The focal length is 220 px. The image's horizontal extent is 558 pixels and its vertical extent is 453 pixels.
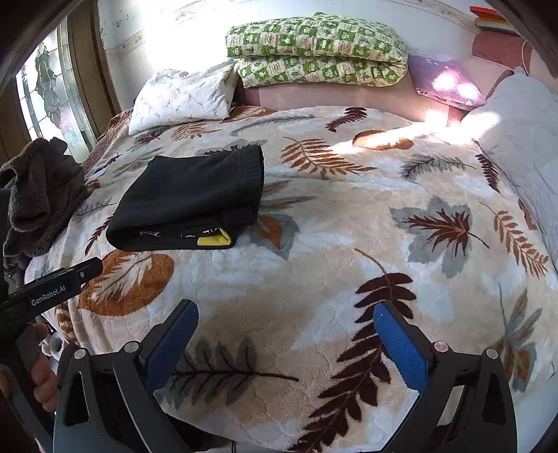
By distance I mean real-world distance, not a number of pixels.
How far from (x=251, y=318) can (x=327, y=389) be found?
0.281 ft

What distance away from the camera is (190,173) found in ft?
0.776

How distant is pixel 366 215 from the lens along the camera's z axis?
0.800 feet

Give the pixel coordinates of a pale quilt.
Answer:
(523, 139)

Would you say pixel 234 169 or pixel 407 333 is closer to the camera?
pixel 407 333

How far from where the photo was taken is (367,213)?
0.809 feet

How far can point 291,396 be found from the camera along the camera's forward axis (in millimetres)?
129

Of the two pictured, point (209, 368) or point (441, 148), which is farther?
point (441, 148)

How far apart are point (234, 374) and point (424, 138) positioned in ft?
1.949

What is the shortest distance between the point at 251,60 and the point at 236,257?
59.8 cm

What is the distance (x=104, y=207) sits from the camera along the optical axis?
0.985 ft

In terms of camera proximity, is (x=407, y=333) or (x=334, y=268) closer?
(x=407, y=333)

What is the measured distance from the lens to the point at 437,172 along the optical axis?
0.303 metres

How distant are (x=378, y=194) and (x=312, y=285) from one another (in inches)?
6.58

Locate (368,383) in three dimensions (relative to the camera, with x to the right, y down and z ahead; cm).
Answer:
(6.4, 11.0, 12.8)

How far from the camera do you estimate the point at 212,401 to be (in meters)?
0.126

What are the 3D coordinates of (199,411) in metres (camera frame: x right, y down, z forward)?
(-0.068, 0.136, 0.119)

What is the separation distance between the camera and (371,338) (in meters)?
0.149
